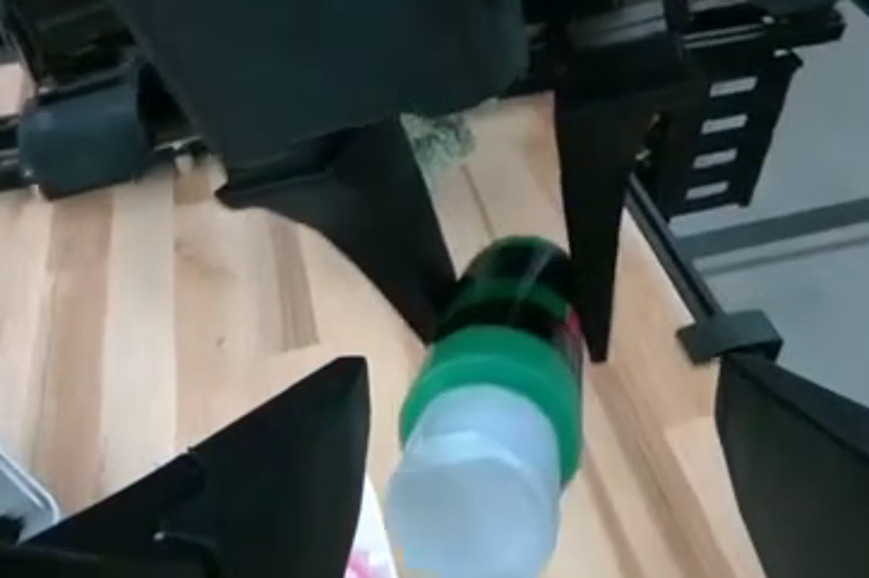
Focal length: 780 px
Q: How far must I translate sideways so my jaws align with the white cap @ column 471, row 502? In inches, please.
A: 0.5 in to the left
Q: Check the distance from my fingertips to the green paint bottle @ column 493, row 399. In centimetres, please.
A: 2.1 cm
